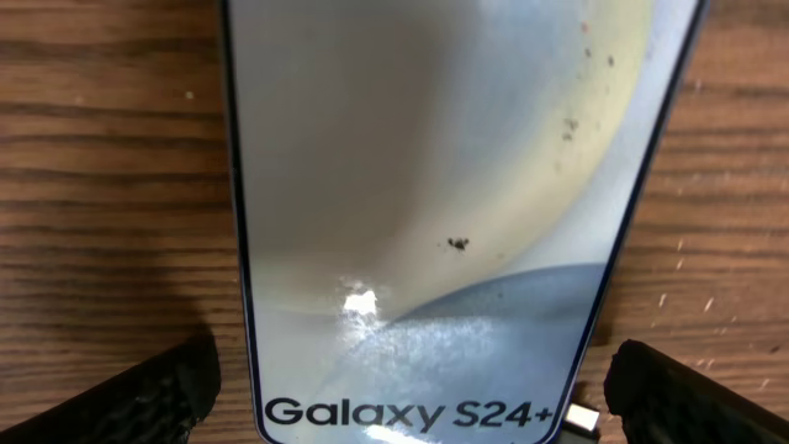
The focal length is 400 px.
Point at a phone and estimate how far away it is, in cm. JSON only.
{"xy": [448, 122], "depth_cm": 6.9}
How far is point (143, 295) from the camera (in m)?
0.087
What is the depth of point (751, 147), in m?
0.082
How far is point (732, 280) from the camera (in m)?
0.096
